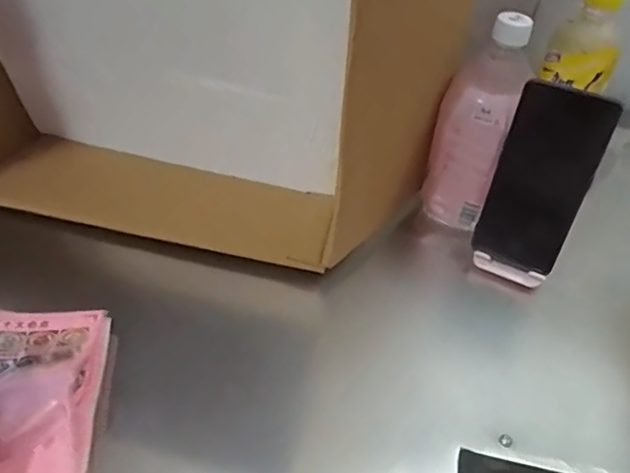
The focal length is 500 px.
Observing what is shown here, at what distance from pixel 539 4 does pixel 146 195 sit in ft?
1.716

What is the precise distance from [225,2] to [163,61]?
0.124 metres

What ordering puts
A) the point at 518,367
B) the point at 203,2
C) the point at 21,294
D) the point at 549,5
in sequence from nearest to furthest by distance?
the point at 518,367
the point at 21,294
the point at 549,5
the point at 203,2

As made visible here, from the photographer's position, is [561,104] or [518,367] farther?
[518,367]

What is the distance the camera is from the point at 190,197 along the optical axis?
0.554 m

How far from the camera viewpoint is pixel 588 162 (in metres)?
0.388

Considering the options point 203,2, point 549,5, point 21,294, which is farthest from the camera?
point 203,2

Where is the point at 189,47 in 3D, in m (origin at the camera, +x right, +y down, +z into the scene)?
(-0.182, -0.277, 0.745)

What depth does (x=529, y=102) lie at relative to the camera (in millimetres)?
391

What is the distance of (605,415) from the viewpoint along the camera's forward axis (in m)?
0.423

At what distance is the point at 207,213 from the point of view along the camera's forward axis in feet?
1.925

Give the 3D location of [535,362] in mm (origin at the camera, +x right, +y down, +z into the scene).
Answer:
(213, 121, 462)

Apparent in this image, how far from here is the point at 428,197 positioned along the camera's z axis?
19.99 inches

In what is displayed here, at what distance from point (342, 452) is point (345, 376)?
0.272 feet

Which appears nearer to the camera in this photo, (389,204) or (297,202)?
(389,204)

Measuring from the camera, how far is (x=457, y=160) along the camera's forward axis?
45.7cm

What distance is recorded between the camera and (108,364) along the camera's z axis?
387 millimetres

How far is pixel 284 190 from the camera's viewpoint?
2.033 feet

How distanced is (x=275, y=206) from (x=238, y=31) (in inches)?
13.51

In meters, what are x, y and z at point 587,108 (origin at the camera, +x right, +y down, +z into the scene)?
(0.213, -0.101, 0.375)

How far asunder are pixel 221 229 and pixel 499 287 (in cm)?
33.4

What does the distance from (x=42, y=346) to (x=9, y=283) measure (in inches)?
7.97
